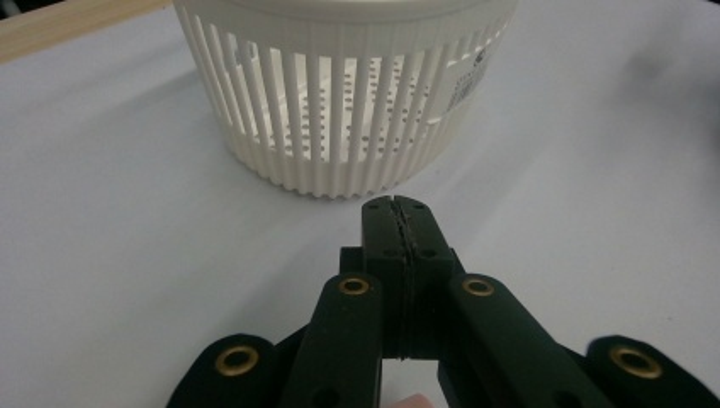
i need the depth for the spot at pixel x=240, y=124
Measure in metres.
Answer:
Looks like 0.160 m.
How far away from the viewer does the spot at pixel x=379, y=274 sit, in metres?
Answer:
Estimated at 0.073 m.
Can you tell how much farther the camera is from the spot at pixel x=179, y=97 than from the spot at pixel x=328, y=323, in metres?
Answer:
0.163 m farther.
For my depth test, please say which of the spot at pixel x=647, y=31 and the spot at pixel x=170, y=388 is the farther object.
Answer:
The spot at pixel x=647, y=31 is further.
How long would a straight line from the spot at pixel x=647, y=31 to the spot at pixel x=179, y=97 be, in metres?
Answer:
roughly 0.391 m
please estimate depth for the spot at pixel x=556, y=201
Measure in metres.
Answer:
0.203 m from the camera.
